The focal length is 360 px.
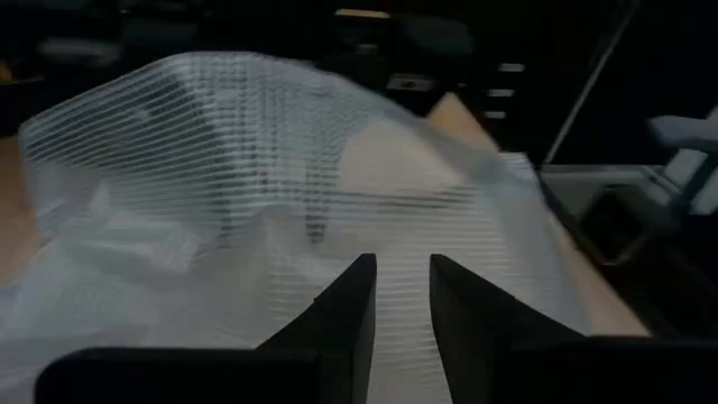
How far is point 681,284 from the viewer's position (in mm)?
227

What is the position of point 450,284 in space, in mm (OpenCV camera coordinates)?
(20, 17, 80)

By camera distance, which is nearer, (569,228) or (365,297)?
(365,297)

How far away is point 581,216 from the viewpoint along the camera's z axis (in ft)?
0.911

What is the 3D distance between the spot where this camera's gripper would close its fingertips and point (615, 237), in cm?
21.8

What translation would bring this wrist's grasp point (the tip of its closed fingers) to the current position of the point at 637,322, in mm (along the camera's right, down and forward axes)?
(172, 58, 127)

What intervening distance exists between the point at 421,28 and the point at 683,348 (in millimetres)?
173

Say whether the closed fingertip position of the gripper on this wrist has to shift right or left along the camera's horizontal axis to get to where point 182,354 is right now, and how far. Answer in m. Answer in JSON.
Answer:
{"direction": "left", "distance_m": 0.027}

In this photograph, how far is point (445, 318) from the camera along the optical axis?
0.082 m

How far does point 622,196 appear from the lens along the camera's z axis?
24.8 centimetres

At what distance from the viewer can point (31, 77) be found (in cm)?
27.8

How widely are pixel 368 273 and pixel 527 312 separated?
3.5 cm

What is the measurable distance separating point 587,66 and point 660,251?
527 mm

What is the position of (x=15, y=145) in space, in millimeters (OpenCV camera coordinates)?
(-277, -48, 287)

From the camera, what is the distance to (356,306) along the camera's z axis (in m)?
0.069

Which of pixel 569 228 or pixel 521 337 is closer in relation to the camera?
pixel 521 337

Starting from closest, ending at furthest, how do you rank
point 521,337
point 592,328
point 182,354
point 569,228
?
1. point 182,354
2. point 521,337
3. point 592,328
4. point 569,228

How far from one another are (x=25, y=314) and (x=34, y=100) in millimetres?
204

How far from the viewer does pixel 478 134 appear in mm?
387

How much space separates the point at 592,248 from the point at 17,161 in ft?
1.445

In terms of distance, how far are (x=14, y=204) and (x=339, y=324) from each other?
0.295 meters

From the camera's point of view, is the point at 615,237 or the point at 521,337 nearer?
the point at 521,337

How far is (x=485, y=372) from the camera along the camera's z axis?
63 mm

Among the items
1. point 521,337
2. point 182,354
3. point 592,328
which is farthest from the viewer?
point 592,328

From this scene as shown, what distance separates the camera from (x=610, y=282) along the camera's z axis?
25.8cm

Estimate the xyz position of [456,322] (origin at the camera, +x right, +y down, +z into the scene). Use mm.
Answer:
(20, 25, 76)

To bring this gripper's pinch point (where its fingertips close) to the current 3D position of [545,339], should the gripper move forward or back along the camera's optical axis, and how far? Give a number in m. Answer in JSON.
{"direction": "back", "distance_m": 0.053}
